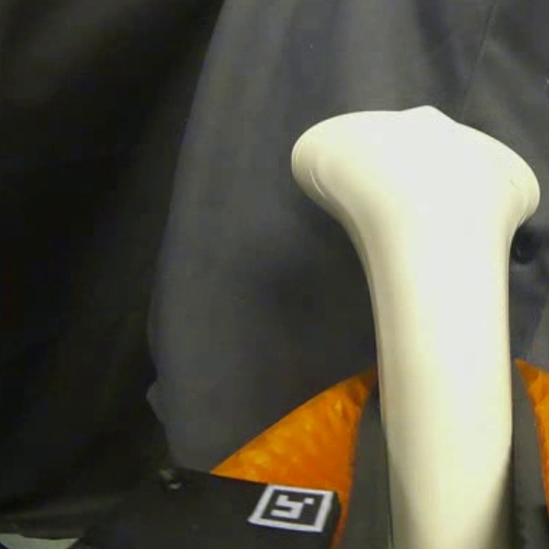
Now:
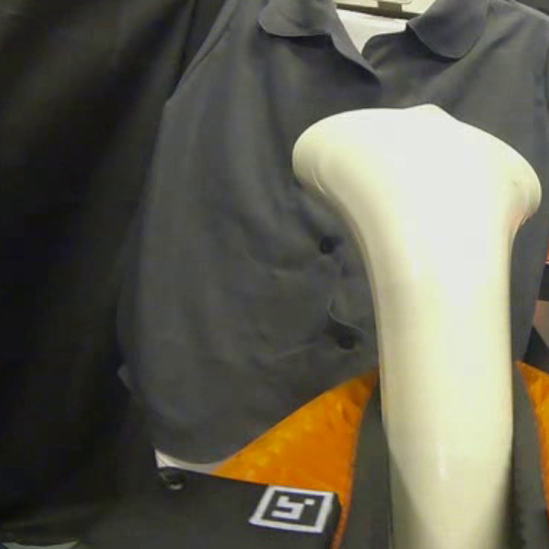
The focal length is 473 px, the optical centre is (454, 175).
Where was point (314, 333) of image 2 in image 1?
hidden
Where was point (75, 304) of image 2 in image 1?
[120, 277]
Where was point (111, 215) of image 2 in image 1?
[174, 171]
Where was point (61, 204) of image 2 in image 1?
[106, 156]
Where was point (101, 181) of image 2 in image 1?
[162, 129]
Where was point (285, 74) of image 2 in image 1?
out of view
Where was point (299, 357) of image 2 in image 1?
hidden
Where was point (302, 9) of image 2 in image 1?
out of view
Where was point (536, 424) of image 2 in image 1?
on the gripper
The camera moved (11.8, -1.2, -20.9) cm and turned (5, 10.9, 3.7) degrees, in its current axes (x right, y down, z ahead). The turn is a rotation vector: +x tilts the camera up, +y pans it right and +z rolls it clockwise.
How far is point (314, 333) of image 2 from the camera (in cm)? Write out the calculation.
Match in image 1: hidden, so can't triangulate
Depth by eye ≈ 41.5 cm
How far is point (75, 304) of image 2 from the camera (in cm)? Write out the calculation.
Match in image 1: (120, 277)
Lens distortion: too large to triangulate
Depth by eye ≈ 74.1 cm
